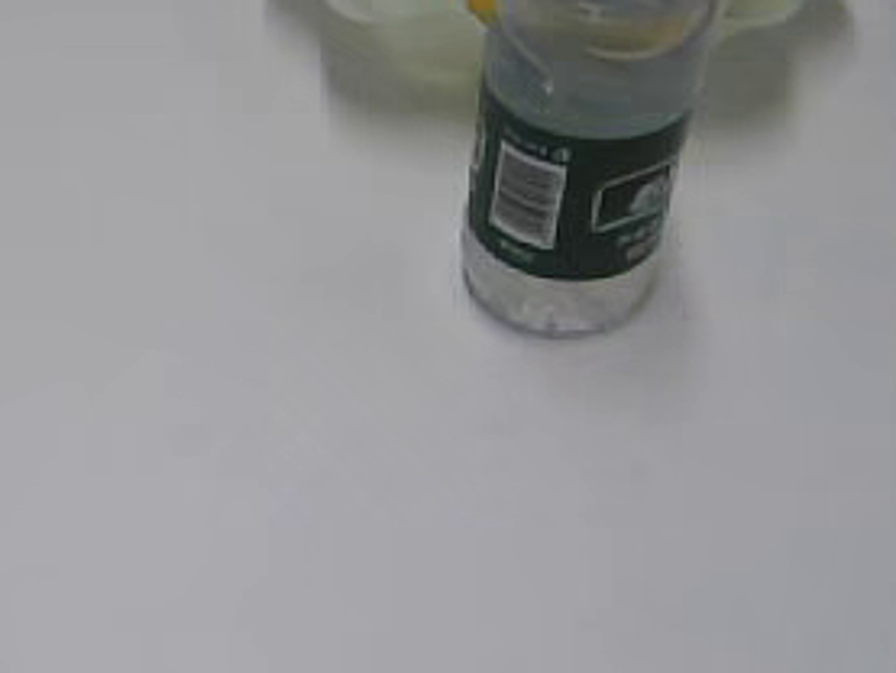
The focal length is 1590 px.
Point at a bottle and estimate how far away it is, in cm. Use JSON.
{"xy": [596, 46], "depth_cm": 40.1}
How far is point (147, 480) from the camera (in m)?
0.441
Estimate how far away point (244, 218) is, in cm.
51.1
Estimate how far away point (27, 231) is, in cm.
50.8
